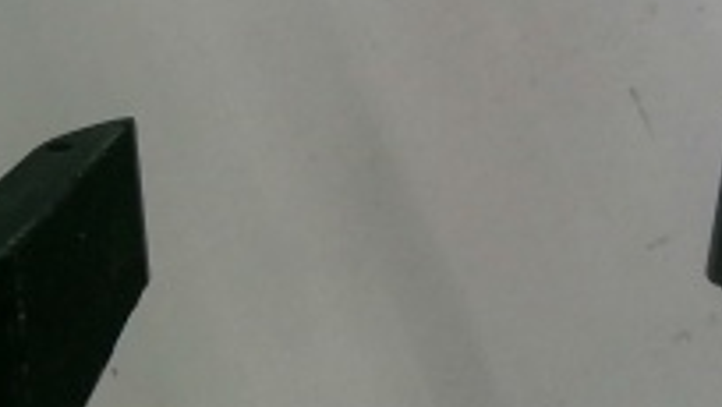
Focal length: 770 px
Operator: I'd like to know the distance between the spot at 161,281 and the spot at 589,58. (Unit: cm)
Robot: It's about 14.3 cm.
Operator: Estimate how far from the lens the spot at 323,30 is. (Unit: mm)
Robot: Depth: 228 mm.
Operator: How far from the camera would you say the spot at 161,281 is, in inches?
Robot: It's roughly 8.9 in from the lens.
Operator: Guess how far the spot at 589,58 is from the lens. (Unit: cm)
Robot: The spot at 589,58 sits about 22.8 cm away.
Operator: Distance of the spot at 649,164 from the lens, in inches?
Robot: 9.0 in from the camera.
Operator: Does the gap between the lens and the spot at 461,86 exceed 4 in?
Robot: yep
